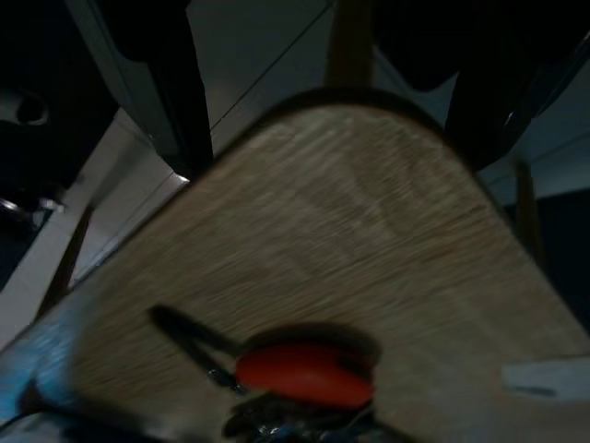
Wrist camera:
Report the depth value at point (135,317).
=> Point (135,317) lies at roughly 9.3 cm from the camera.
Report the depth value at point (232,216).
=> Point (232,216) lies at roughly 7.5 cm from the camera.
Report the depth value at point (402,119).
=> Point (402,119) lies at roughly 7.3 cm from the camera.
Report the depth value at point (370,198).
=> Point (370,198) lies at roughly 6.8 cm from the camera.
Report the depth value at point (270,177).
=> Point (270,177) lies at roughly 8.4 cm from the camera.
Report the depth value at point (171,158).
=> Point (171,158) lies at roughly 9.4 cm from the camera.
